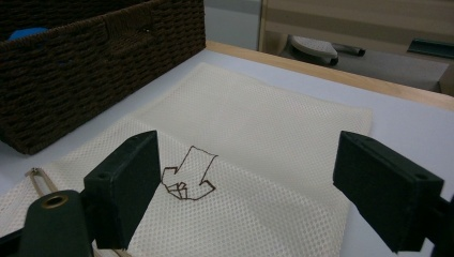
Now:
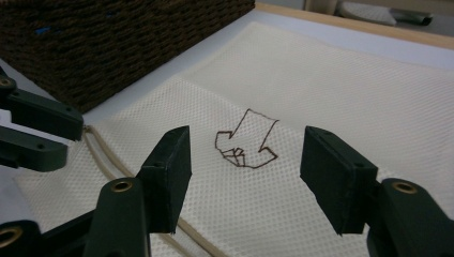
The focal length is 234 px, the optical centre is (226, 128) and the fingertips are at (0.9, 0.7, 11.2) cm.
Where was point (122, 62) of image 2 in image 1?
[75, 104]
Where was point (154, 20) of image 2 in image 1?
[107, 65]
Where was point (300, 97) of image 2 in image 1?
[238, 133]
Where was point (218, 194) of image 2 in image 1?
[162, 226]
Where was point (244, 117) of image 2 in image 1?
[188, 153]
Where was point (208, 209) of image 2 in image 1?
[152, 241]
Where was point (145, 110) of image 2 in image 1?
[96, 150]
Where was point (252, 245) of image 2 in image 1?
out of view
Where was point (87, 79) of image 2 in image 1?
[37, 122]
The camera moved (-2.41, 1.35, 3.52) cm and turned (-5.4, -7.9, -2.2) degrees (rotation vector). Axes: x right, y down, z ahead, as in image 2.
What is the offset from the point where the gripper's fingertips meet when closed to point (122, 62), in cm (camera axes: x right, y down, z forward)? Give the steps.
Same point in image 1: (75, 104)
Lens distortion: small
Corrected for the turn = (75, 104) rotated by (5.4, 7.9, 2.2) degrees = (117, 79)
Disparity in y = 79 - 62 = 17 px
Pixels from centre = 79 - 128 = -49 px
Depth = (focal length * move down - pixels from centre * move ahead) / disparity = (234 * 1.35 - (-49) * 3.52) / 17 = (315.9 - (-172.48)) / 17 = 488.38 / 17 = 28.7 cm
Right of the camera = (x - centre x) * depth / focal length = (122 - 226) * 28.7 / 234 = -12.8 cm
Down from the camera = (y - centre y) * depth / focal length = (62 - 128) * 28.7 / 234 = -8.1 cm
Offset = (right, down, depth) - fingertips = (-12.8, -8.1, 28.7) - (0.9, 0.7, 11.2) = (-13.7, -8.8, 17.5) cm
Is that point where the fingertips would close? no
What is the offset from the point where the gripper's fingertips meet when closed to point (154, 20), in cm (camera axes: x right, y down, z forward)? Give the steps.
Same point in image 1: (107, 65)
Lens distortion: small
Corrected for the turn = (107, 65) rotated by (5.4, 7.9, 2.2) degrees = (145, 41)
Disparity in y = 41 - 20 = 21 px
Pixels from centre = 41 - 128 = -87 px
Depth = (focal length * move down - pixels from centre * move ahead) / disparity = (234 * 1.35 - (-87) * 3.52) / 21 = (315.9 - (-306.24)) / 21 = 622.14 / 21 = 29.6 cm
Right of the camera = (x - centre x) * depth / focal length = (154 - 226) * 29.6 / 234 = -9.1 cm
Down from the camera = (y - centre y) * depth / focal length = (20 - 128) * 29.6 / 234 = -13.7 cm
Offset = (right, down, depth) - fingertips = (-9.1, -13.7, 29.6) - (0.9, 0.7, 11.2) = (-10.0, -14.4, 18.4) cm
Is that point where the fingertips would close? no
